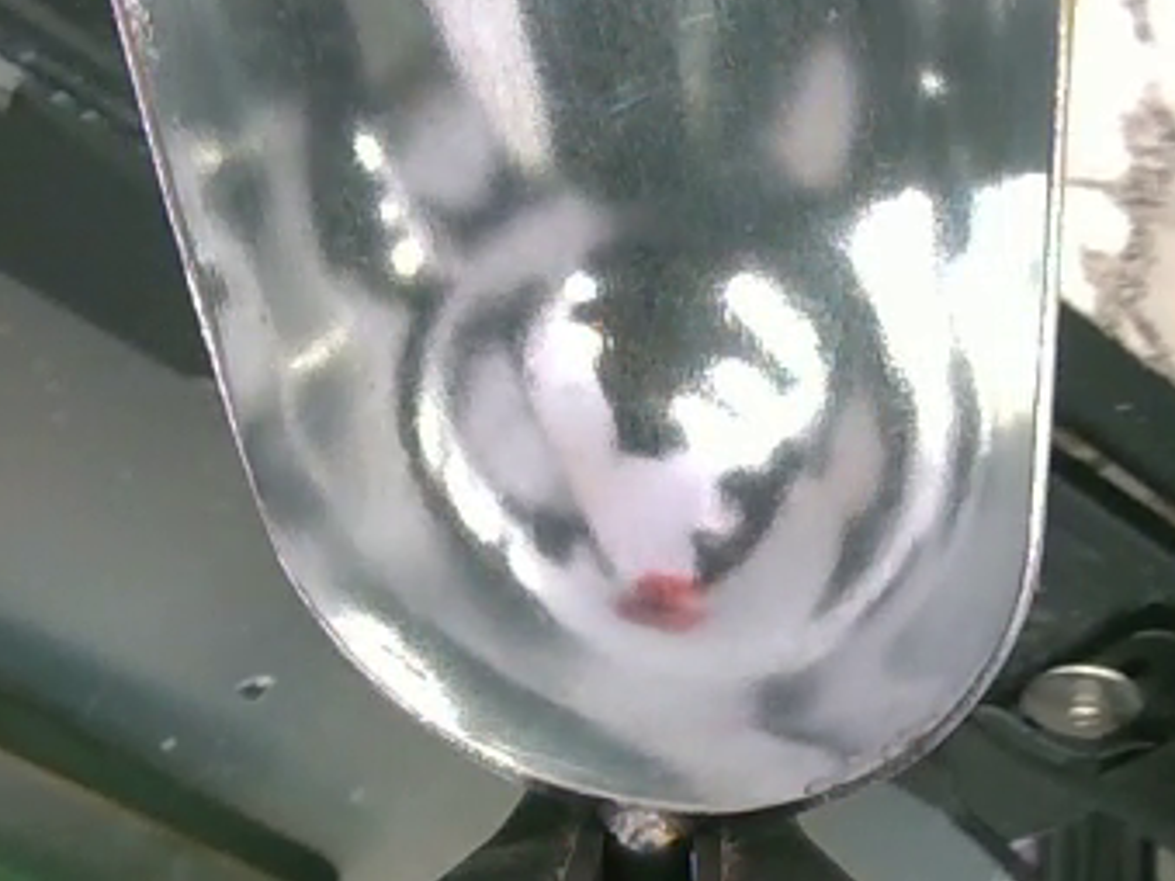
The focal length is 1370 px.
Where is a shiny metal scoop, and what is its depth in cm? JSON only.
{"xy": [601, 74], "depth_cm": 8.2}
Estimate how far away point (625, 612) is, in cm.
9.4
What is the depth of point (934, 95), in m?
0.084
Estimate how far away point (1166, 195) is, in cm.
24.8
